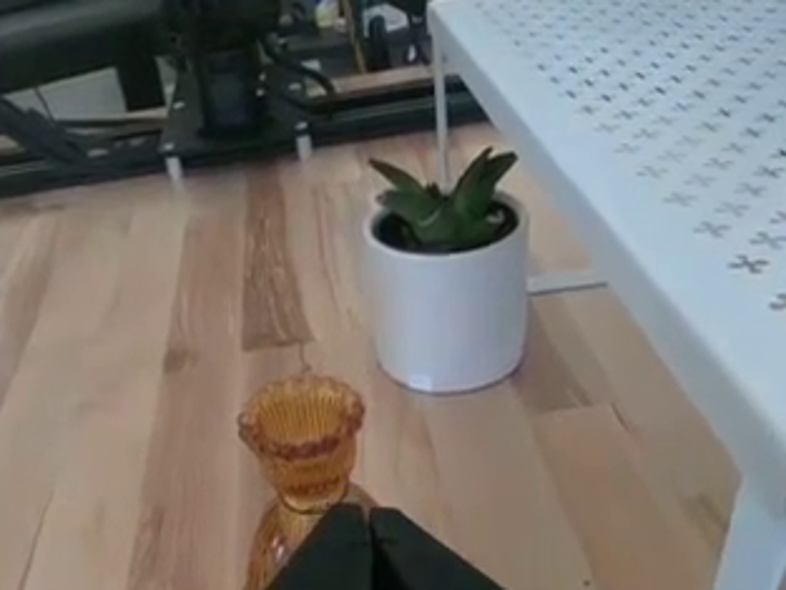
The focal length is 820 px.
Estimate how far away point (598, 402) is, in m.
0.367
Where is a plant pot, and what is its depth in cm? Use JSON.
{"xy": [448, 300], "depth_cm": 35.7}
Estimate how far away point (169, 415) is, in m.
0.407
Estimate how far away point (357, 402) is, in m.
0.245
